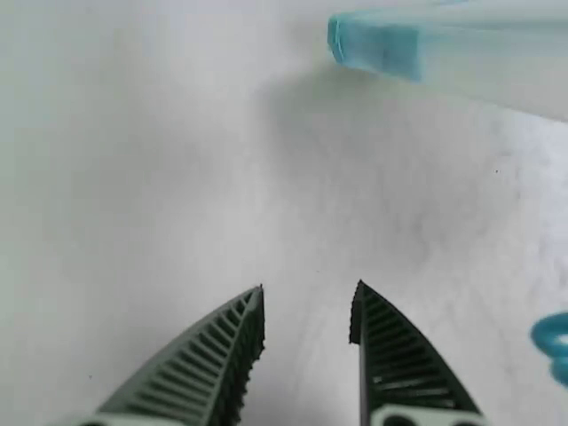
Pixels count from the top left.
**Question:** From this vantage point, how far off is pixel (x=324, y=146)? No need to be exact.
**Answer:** 248 mm.

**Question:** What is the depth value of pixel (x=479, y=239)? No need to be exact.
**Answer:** 236 mm.

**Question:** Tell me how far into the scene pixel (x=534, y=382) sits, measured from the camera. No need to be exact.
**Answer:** 232 mm.

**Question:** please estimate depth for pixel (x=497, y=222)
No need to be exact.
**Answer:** 235 mm.

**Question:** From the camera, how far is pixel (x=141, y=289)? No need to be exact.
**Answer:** 257 mm.

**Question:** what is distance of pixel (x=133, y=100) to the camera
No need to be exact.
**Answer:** 263 mm.

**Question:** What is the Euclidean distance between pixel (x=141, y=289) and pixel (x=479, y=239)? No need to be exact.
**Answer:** 210 mm.

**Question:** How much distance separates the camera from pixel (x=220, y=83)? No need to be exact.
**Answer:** 258 mm.

